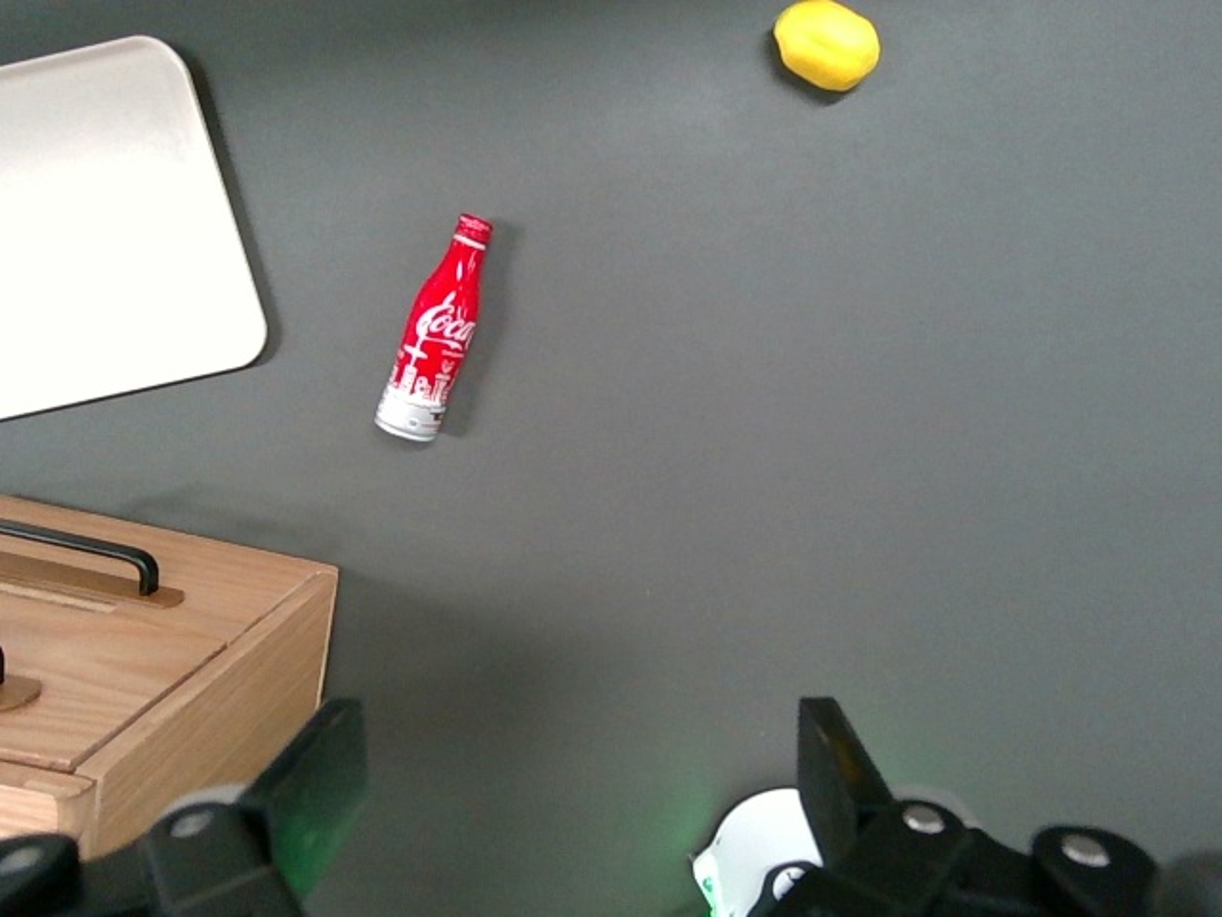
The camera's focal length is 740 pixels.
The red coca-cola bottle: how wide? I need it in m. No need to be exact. about 0.05 m
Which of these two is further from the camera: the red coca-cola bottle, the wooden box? the red coca-cola bottle
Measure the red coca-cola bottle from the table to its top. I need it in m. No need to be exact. about 0.05 m
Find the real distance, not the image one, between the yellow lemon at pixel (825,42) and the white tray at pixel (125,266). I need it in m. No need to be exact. about 0.61 m
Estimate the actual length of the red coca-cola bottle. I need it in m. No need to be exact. about 0.19 m
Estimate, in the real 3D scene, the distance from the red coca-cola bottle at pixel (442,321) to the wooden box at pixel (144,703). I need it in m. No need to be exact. about 0.33 m
